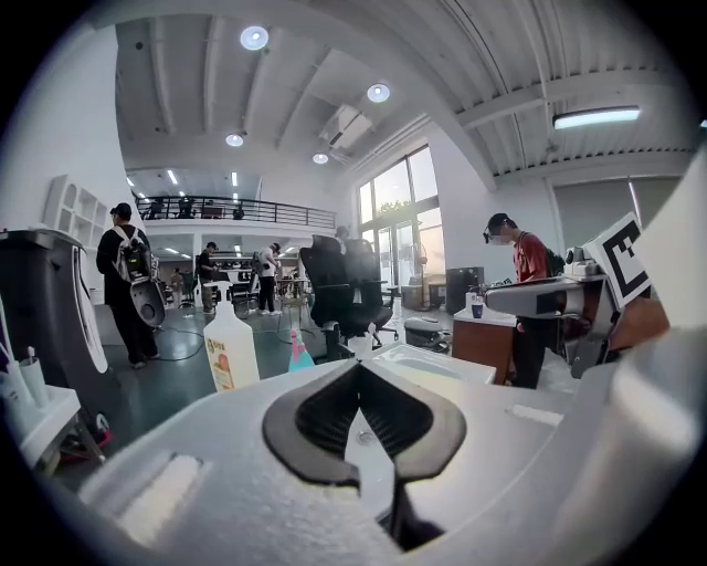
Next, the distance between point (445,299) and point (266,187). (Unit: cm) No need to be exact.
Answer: 637 cm.
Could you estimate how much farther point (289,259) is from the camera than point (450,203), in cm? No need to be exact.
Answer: 264 cm.
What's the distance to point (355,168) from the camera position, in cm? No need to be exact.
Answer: 519 cm.
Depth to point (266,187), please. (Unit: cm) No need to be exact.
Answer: 499 cm.
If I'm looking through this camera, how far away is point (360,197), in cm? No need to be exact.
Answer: 592 cm.
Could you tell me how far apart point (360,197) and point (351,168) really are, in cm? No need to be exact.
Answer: 110 cm.
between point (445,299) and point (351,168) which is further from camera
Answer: Point (351,168).
